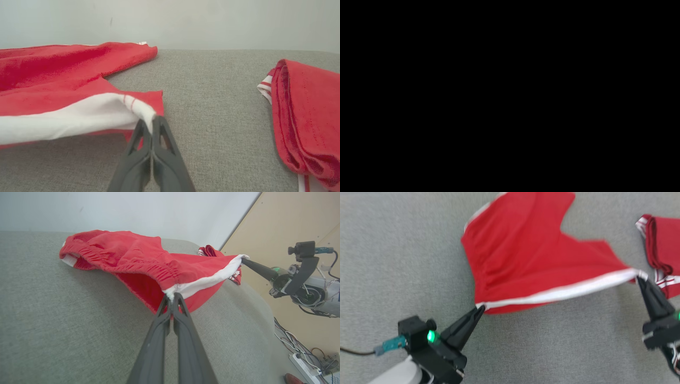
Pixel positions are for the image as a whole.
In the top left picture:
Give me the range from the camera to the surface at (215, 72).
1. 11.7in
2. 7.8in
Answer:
1
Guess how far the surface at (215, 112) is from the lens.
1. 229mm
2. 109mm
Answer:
1
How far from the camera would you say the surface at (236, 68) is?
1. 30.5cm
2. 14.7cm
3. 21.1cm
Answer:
1
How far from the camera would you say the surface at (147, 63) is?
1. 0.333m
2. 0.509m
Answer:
1
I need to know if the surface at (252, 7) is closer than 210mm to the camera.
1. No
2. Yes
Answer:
1
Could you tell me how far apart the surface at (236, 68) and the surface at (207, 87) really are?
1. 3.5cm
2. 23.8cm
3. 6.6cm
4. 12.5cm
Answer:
3
